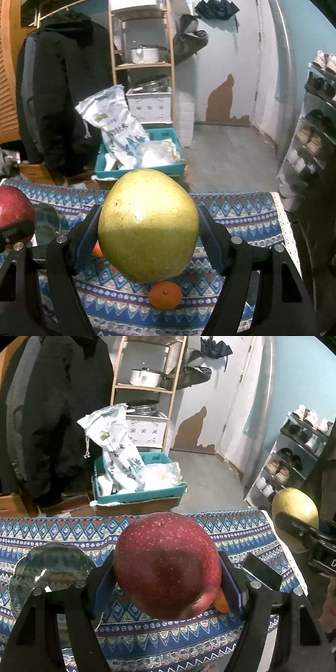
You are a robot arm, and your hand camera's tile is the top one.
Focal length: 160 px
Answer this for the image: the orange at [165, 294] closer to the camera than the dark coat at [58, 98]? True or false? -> True
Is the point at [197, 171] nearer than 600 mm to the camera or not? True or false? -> False
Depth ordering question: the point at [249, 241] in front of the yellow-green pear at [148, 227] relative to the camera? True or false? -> False
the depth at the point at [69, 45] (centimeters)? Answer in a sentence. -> The camera is separated from the point at [69, 45] by 43.9 cm.
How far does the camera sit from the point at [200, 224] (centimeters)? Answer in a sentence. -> The range from the camera to the point at [200, 224] is 9.6 cm.
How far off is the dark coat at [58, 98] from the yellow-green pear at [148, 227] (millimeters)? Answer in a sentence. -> The 3D distance between the yellow-green pear at [148, 227] and the dark coat at [58, 98] comes to 677 mm.
